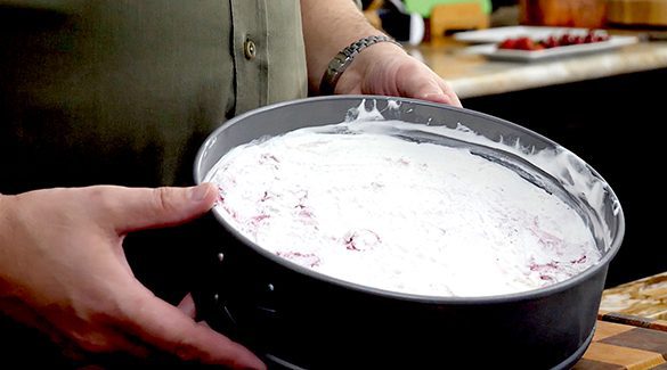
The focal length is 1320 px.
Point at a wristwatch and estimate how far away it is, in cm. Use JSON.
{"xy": [347, 60], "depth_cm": 107.2}
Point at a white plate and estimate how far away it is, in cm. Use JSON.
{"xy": [552, 50], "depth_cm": 198.5}
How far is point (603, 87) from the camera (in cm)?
205.4
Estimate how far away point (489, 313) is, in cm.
70.2
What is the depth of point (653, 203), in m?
2.163
